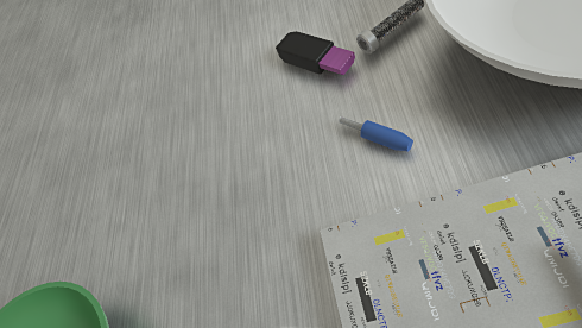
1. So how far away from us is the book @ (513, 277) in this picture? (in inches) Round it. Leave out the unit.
7
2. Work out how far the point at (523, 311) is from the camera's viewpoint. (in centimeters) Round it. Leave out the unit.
17
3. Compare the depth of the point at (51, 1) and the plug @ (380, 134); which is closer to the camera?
plug @ (380, 134)
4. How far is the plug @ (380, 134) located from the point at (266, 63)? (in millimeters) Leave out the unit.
119
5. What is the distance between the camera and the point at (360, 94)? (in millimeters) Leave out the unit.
277
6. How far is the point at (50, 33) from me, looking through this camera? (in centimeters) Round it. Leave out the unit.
44
